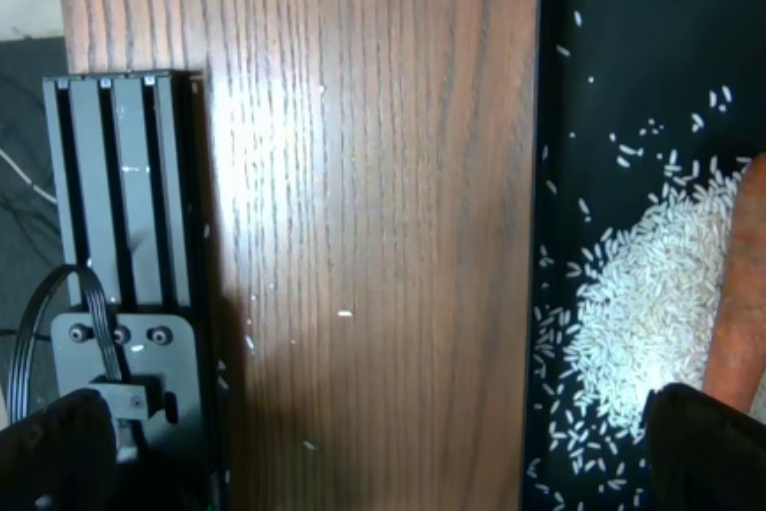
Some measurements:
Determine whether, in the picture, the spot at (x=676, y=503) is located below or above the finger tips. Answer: The spot at (x=676, y=503) appears below the finger tips in the picture.
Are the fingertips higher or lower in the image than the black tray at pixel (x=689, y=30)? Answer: In the image, the fingertips appear lower than the black tray at pixel (x=689, y=30).
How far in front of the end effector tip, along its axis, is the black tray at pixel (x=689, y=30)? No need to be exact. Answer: Around 7 in forward.
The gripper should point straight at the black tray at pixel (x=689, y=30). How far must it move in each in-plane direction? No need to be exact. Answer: Move 5 in right and 2 in up to align with the black tray at pixel (x=689, y=30).
